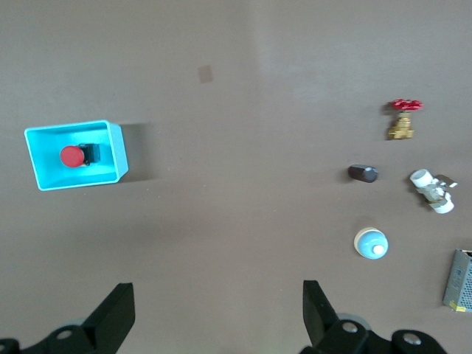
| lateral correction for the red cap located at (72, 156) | left |
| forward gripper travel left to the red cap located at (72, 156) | 32.5 centimeters |
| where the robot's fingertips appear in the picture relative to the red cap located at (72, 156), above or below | below |
